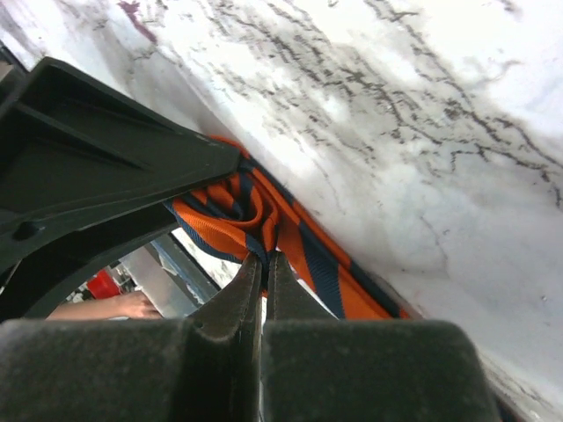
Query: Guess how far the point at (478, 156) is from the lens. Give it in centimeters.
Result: 8.2 cm.
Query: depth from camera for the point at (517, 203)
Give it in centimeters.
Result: 8.2 cm.
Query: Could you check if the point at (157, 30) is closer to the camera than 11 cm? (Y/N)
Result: N.
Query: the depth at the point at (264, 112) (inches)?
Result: 5.1 in.
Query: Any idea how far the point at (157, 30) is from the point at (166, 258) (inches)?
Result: 11.7 in.
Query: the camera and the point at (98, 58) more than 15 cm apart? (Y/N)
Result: Y.
